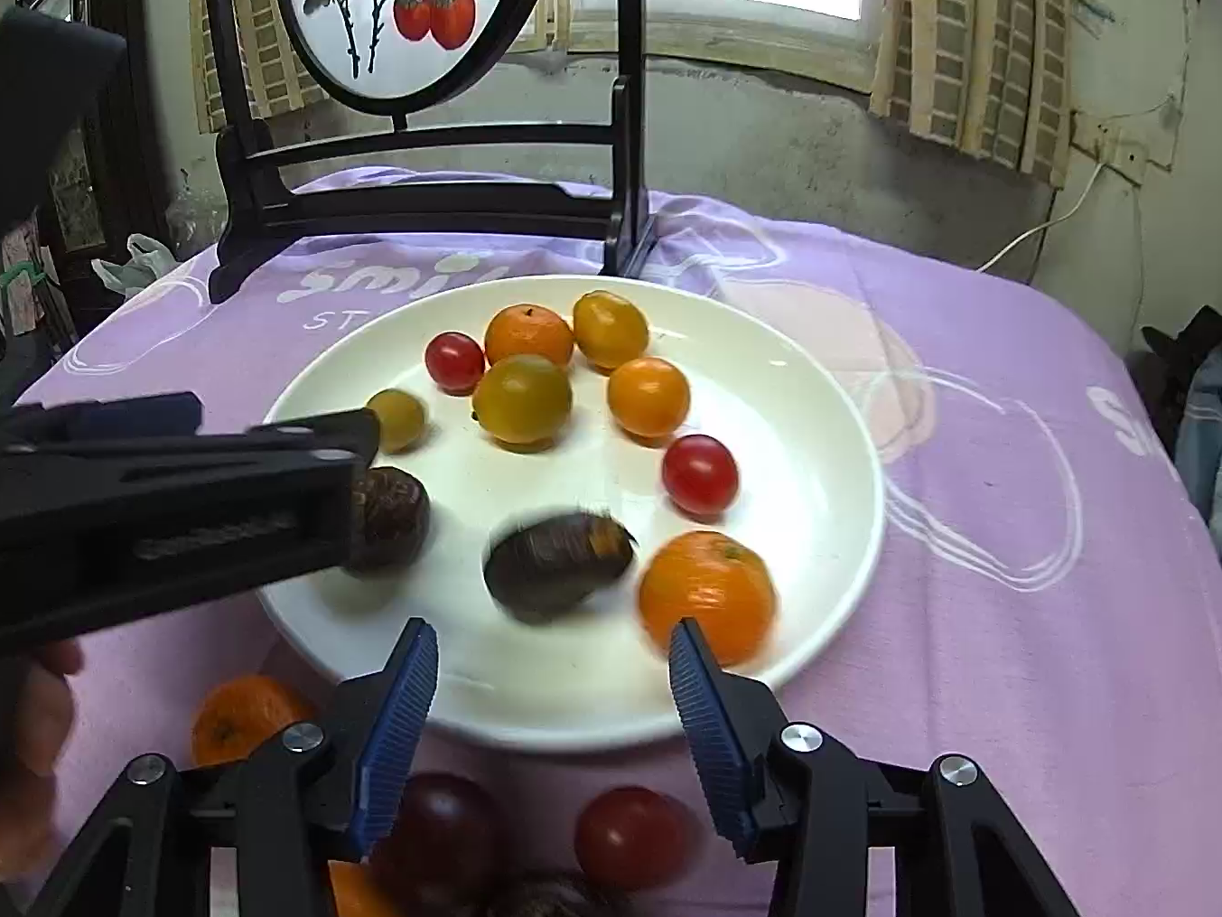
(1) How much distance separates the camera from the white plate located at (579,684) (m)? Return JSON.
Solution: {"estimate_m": 0.17}
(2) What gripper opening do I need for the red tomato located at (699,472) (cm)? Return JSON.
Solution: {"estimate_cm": 3}
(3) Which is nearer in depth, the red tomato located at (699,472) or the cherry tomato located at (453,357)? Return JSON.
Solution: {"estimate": "red tomato"}
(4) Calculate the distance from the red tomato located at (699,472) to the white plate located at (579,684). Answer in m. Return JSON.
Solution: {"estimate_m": 0.09}
